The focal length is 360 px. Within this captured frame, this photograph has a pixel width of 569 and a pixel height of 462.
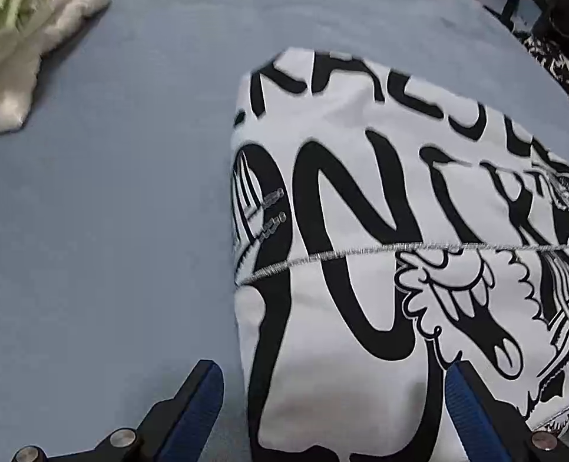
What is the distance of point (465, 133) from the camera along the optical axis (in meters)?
0.23

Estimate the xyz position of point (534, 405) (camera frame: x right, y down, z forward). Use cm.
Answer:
(12.9, 8.9, 13.9)

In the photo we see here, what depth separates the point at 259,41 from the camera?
37.0cm

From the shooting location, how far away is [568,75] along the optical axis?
2.109ft

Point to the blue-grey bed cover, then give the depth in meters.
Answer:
[66, 256], 0.211 meters

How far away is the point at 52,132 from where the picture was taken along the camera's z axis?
10.38 inches

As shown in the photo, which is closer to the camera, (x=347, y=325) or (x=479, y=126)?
(x=347, y=325)

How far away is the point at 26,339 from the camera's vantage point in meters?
0.18

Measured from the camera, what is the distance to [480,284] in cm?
16.2

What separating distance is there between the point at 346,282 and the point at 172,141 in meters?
0.19

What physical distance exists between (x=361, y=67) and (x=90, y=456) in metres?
0.26

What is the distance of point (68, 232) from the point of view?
0.718 ft

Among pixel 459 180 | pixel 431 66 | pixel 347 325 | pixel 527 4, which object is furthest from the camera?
pixel 527 4

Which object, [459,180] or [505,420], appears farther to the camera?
[459,180]

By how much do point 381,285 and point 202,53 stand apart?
31.1 cm

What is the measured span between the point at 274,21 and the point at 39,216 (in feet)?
1.13

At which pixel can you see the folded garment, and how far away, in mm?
(390,239), 166 mm

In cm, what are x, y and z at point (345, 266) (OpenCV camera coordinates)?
(2.7, 1.6, 15.6)

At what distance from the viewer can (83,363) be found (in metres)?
0.18
